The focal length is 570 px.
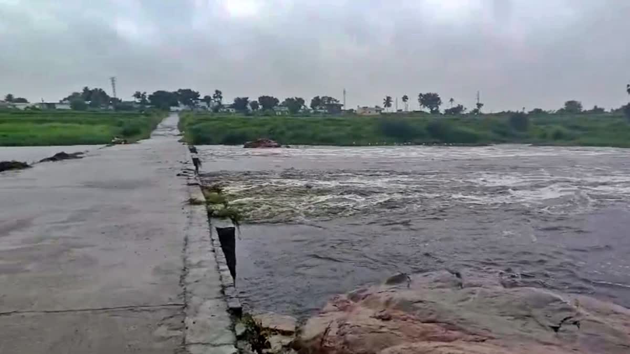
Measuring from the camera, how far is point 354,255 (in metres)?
9.49

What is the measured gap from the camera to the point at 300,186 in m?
18.2

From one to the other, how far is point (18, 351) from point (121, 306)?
3.15ft

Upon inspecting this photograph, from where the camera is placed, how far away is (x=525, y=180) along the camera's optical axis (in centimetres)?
2138

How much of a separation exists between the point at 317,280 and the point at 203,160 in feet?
80.3

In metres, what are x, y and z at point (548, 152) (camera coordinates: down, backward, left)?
(-1.75, -41.34, -16.89)

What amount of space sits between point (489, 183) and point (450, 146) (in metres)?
33.5

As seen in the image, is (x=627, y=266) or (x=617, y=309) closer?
(x=617, y=309)

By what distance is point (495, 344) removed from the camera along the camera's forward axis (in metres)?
4.65

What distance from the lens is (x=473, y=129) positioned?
202 feet

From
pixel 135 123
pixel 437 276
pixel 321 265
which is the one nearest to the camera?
pixel 437 276

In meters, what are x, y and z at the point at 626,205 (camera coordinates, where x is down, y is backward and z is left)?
(0.78, -15.35, -8.37)

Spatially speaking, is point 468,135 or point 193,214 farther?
point 468,135

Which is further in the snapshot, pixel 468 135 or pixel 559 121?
pixel 559 121

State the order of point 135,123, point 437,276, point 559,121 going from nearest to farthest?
1. point 437,276
2. point 135,123
3. point 559,121

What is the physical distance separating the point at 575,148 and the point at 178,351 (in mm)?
51564

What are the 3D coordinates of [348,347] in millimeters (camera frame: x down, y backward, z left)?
(1428, -4781, -279)

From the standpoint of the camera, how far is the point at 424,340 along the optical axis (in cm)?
469

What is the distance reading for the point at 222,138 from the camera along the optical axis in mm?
54531

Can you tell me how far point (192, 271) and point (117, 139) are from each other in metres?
40.1

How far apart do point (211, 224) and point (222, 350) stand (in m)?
4.82

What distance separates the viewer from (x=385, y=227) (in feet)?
38.9

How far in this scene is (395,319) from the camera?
5355mm
